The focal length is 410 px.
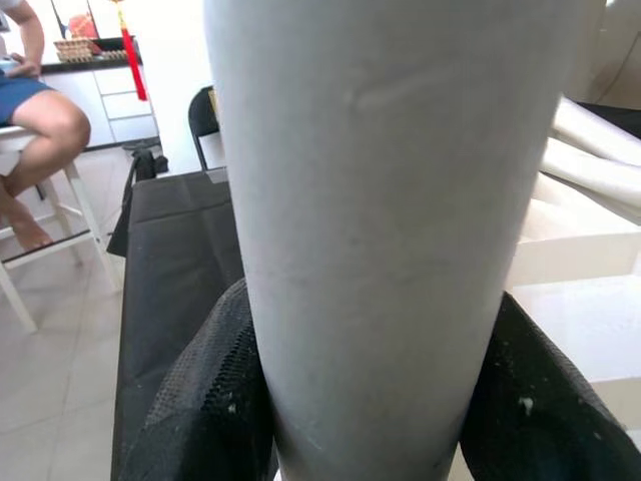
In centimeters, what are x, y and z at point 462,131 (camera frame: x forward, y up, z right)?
(5.0, 1.3, 1.7)

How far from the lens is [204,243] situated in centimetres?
48.9

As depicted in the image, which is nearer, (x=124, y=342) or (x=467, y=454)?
(x=467, y=454)

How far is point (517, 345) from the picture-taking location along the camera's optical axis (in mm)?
62

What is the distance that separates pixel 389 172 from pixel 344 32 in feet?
0.057

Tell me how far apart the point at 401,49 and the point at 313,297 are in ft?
0.102

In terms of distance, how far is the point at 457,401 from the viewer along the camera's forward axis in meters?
0.061

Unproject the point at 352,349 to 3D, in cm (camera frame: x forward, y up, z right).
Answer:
(5.3, -1.5, 0.4)

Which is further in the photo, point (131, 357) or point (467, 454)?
point (131, 357)

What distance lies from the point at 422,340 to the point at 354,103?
0.103 feet

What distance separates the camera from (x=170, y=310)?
15.11 inches

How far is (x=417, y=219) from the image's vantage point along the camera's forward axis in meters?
0.055

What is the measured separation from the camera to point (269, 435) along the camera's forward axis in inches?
2.56

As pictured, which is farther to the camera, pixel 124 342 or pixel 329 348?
pixel 124 342

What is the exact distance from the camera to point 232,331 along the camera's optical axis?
0.065 m

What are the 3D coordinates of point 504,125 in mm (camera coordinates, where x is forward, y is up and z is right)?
(50, 14, 23)

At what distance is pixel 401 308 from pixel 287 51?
0.035 meters

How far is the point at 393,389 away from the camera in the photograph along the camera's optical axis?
0.180ft

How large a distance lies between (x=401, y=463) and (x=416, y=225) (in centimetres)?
3.7

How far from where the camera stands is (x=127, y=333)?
35.4 centimetres

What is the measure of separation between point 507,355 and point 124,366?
1.080ft
